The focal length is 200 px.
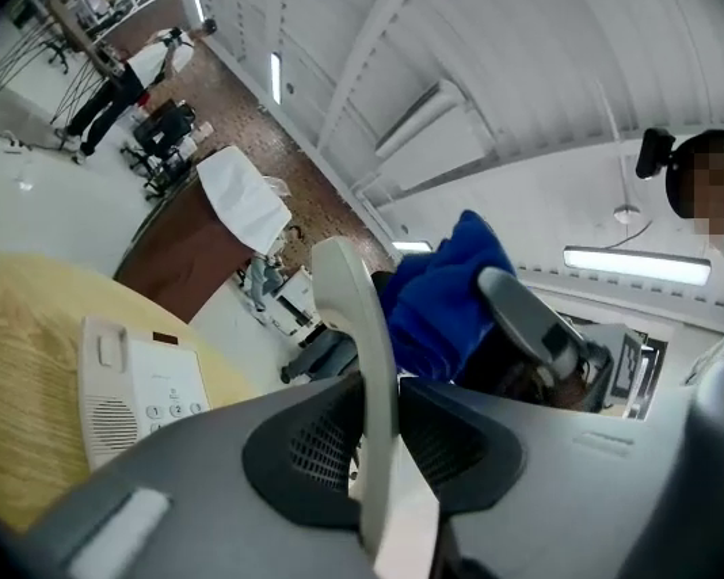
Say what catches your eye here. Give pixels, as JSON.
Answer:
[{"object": "telephone", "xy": [147, 393]}, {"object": "cream plastic handset", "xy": [355, 331]}]

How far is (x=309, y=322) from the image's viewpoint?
12.598ft

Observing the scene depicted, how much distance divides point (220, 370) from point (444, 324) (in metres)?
1.64

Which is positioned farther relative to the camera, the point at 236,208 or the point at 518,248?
the point at 518,248

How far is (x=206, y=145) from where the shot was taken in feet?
9.62

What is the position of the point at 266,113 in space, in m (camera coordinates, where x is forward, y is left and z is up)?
(3.245, 2.064, 3.621)

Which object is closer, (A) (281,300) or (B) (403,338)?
(B) (403,338)

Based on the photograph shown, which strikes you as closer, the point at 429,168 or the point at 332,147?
the point at 429,168

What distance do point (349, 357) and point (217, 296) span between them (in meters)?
1.52

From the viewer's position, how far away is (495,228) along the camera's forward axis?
225.1 centimetres

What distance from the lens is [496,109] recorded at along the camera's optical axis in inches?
44.80

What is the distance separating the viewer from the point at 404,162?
6.957ft

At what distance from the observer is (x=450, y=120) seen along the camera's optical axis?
1.29 metres

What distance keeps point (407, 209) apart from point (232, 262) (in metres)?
3.26

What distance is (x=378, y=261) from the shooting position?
15.340ft

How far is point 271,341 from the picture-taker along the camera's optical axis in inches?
87.93

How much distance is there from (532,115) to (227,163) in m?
2.04

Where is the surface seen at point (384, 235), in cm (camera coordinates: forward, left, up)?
(448.0, -49.6, 122.4)
